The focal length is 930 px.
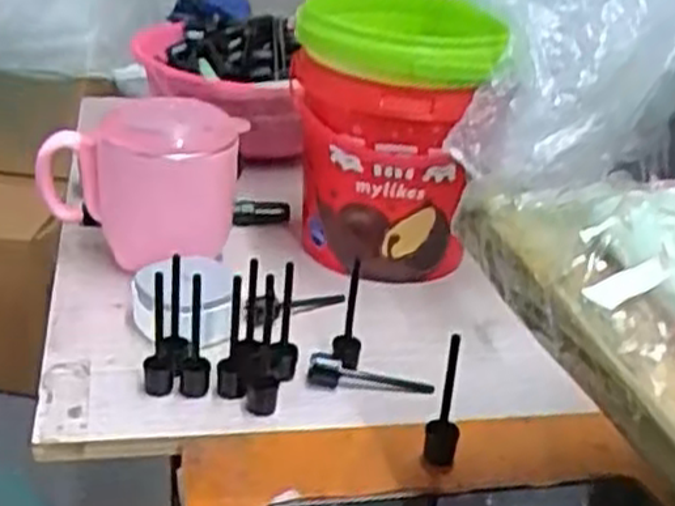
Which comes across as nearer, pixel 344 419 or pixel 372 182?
pixel 344 419

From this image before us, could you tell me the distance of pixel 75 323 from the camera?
505 mm

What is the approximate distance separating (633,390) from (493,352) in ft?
0.852

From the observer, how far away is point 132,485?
1.451 m

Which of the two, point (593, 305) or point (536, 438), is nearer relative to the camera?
point (593, 305)

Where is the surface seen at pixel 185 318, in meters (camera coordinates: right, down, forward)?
(-0.078, 0.033, 0.473)

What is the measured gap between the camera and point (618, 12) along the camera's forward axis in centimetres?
50.0

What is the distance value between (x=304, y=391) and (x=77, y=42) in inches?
46.10

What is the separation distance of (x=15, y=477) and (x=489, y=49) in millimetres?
1263

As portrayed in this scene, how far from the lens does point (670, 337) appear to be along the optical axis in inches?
10.15

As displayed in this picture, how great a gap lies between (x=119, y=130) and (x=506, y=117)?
0.679 ft

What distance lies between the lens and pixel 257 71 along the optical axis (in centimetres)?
70.7

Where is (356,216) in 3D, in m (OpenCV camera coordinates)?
(0.011, -0.022, 0.547)

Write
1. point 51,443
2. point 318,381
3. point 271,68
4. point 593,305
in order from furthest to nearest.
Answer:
1. point 271,68
2. point 318,381
3. point 51,443
4. point 593,305

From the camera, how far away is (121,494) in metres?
1.457

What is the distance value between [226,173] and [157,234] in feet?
0.387

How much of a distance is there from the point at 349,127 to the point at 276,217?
121mm

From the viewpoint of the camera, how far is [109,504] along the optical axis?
147.0 centimetres

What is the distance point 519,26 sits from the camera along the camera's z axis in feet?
1.603

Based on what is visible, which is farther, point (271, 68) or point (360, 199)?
point (271, 68)

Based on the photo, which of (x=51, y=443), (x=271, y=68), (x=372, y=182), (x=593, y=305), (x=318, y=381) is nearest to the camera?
(x=593, y=305)

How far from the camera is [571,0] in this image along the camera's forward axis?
0.519 meters

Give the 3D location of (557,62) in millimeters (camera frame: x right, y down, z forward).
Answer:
(119, -103, 495)
